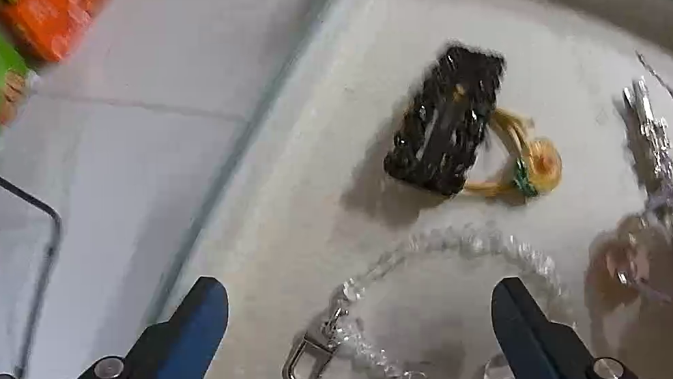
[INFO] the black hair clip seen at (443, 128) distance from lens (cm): 14
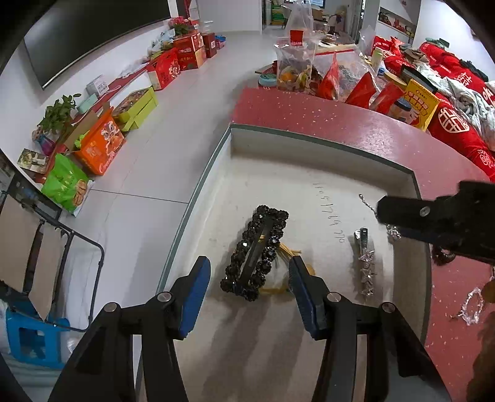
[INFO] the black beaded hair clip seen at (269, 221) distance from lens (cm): 15
